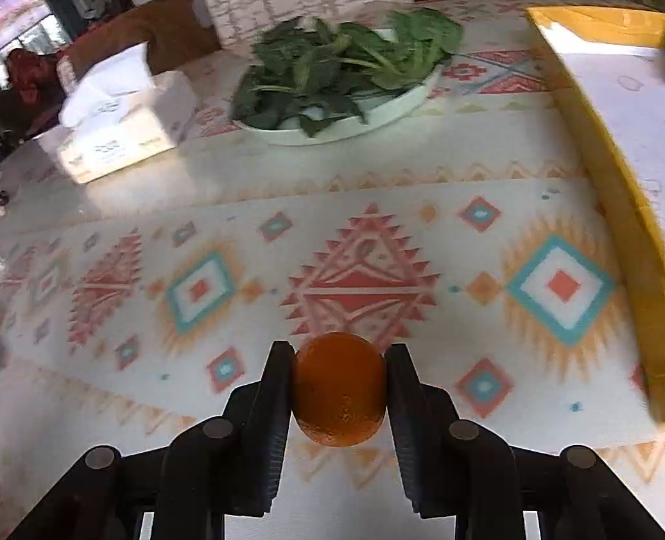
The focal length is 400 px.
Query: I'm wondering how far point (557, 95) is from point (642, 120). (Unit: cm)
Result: about 6.2 centimetres
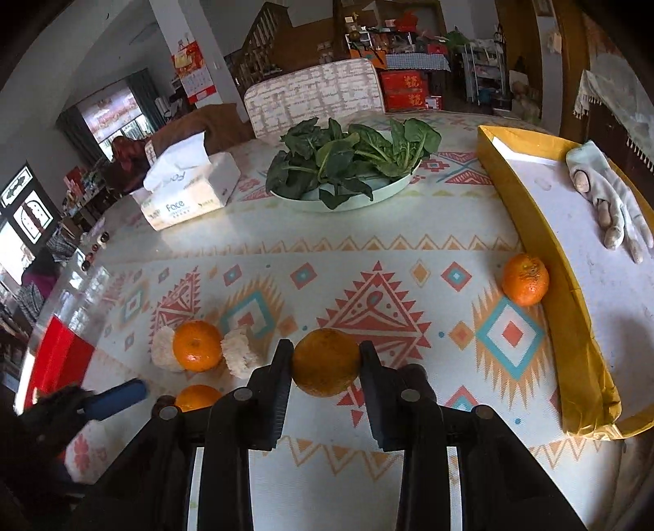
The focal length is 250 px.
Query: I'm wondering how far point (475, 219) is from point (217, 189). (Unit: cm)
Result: about 29.3 centimetres
